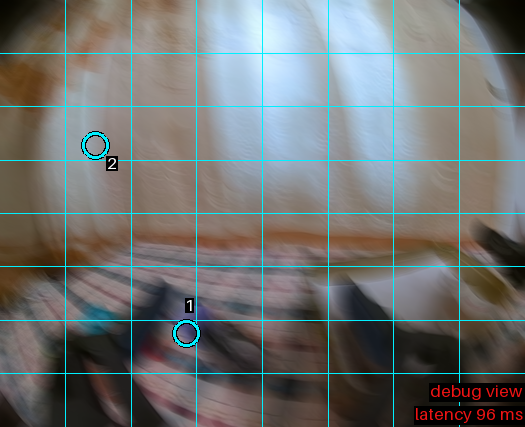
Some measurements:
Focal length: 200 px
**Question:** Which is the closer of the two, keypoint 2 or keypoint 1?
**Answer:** keypoint 1

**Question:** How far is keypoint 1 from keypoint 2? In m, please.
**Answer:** 0.585

